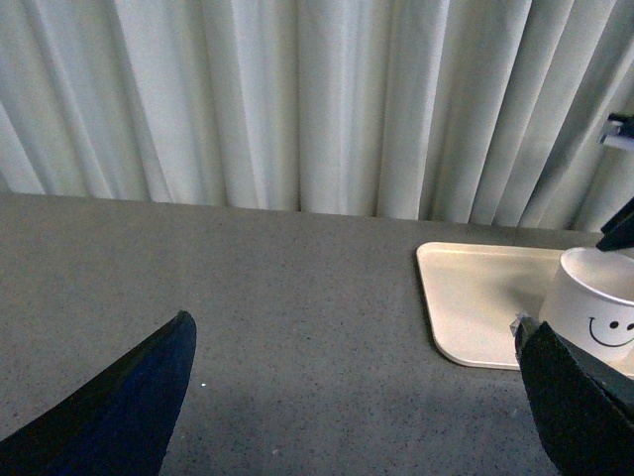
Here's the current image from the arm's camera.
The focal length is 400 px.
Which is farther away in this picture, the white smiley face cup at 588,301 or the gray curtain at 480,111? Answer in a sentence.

In this photo, of the white smiley face cup at 588,301 and the gray curtain at 480,111, the more distant one is the gray curtain.

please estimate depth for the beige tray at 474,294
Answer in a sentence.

The distance between the lens and the beige tray at 474,294 is 0.498 meters.

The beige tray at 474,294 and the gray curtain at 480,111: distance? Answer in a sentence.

The Euclidean distance from the beige tray at 474,294 to the gray curtain at 480,111 measures 0.254 meters.

